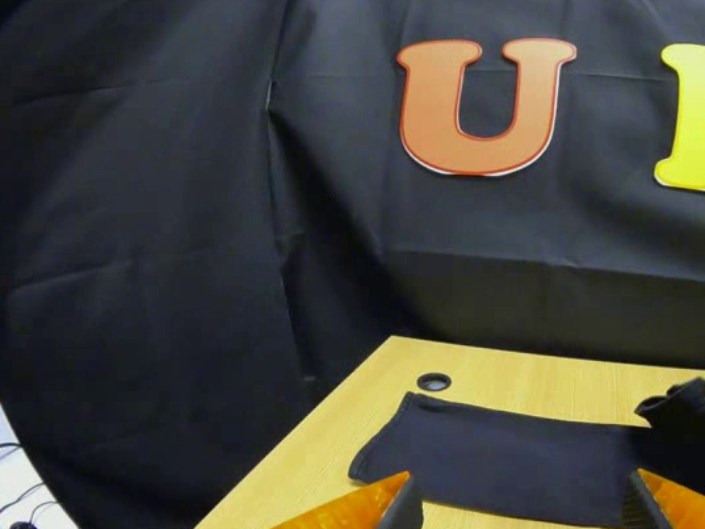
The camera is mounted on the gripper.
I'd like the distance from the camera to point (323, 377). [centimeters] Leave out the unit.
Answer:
95.6
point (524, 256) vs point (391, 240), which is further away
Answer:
point (391, 240)
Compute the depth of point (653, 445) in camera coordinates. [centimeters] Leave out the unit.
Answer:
36.4
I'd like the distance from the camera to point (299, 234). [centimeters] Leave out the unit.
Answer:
86.9
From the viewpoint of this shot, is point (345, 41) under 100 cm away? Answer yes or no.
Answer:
Yes.
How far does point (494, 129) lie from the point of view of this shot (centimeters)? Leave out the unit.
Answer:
62.2
